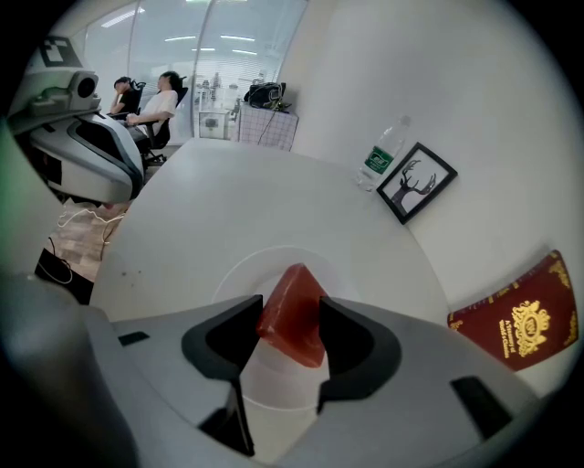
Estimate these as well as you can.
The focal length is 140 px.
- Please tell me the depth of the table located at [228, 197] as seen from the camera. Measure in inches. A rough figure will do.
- 7 in.
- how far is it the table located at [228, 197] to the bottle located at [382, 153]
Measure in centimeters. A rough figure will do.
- 37 cm.
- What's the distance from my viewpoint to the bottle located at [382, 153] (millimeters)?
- 283 mm.
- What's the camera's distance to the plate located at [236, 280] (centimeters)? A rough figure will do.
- 12 cm.
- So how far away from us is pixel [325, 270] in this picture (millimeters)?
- 156 mm.
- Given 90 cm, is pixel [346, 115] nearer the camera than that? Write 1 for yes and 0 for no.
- 1
